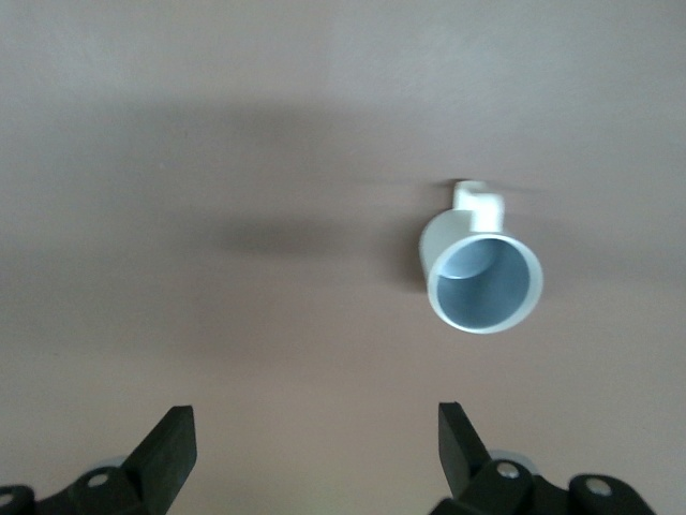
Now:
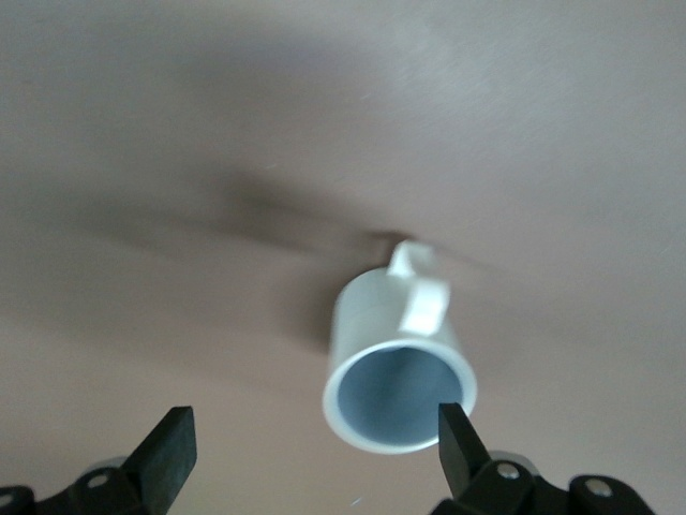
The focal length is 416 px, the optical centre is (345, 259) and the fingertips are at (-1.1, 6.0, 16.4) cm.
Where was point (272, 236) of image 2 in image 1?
[363, 204]
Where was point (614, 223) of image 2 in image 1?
[628, 132]
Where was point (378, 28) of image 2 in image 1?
[408, 37]
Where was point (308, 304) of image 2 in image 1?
[399, 251]
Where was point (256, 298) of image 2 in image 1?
[359, 255]
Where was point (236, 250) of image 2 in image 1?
[338, 221]
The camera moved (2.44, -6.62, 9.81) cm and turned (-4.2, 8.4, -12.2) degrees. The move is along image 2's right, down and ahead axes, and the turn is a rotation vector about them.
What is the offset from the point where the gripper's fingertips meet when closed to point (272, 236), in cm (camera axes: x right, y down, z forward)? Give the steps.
In image 1: (363, 204)
Lens distortion: small
With the camera's turn undone = (363, 204) rotated by (4.2, -8.4, 12.2) degrees = (317, 171)
Shift in y = 171 - 236 = -65 px
Pixels from centre = 171 - 259 = -88 px
Depth = (focal length * move down - pixels from centre * move ahead) / shift = (416 * (-6.62) - (-88) * 9.81) / (-65) = (-2753.92 - (-863.28)) / (-65) = -1890.64 / (-65) = 29.1 cm
Right of the camera = (x - centre x) * depth / focal length = (272 - 345) * 29.1 / 416 = -5.1 cm
Down from the camera = (y - centre y) * depth / focal length = (236 - 259) * 29.1 / 416 = -1.6 cm
From the fingertips = (right, down, depth) - fingertips = (-5.1, -1.6, 29.1) - (-1.1, 6.0, 16.4) = (-4.0, -7.6, 12.7) cm
Is that point where the fingertips would close? no
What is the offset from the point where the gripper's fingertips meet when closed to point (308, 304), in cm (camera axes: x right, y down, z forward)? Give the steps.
In image 1: (399, 251)
Lens distortion: small
With the camera's turn undone = (399, 251) rotated by (4.2, -8.4, 12.2) degrees = (342, 226)
Shift in y = 226 - 304 = -78 px
Pixels from centre = 226 - 259 = -33 px
Depth = (focal length * move down - pixels from centre * move ahead) / shift = (416 * (-6.62) - (-33) * 9.81) / (-78) = (-2753.92 - (-323.73)) / (-78) = -2430.19 / (-78) = 31.2 cm
Right of the camera = (x - centre x) * depth / focal length = (308 - 345) * 31.2 / 416 = -2.8 cm
Down from the camera = (y - centre y) * depth / focal length = (304 - 259) * 31.2 / 416 = 3.4 cm
From the fingertips = (right, down, depth) - fingertips = (-2.8, 3.4, 31.2) - (-1.1, 6.0, 16.4) = (-1.7, -2.6, 14.8) cm
Is that point where the fingertips would close? no
